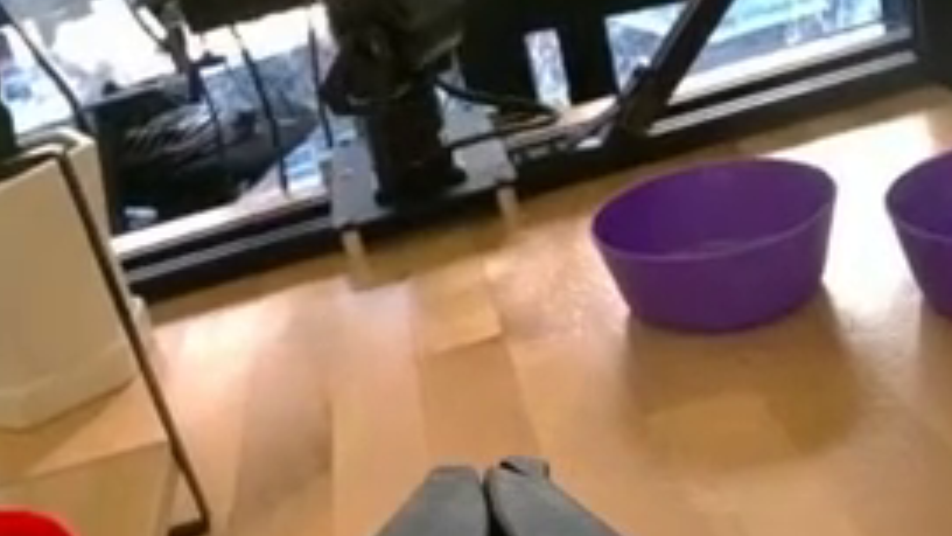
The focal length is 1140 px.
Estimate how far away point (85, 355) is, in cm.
64.0
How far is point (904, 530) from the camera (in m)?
0.39
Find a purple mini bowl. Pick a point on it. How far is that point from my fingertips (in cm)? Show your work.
Where the fingertips would meet: at (483, 510), depth ≈ 11.0 cm
Purple mini bowl: at (729, 201), depth ≈ 60.1 cm
Ahead = object depth − fingertip depth = 60.1 − 11.0 = 49.1 cm
Right of the fingertips ≈ 17.7 cm
Down from the fingertips ≈ -7.8 cm
Distance = √(ahead² + right² + down²) = √(49.1² + 17.7² + (-7.8)²) = 52.8 cm
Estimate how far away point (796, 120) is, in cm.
75.3
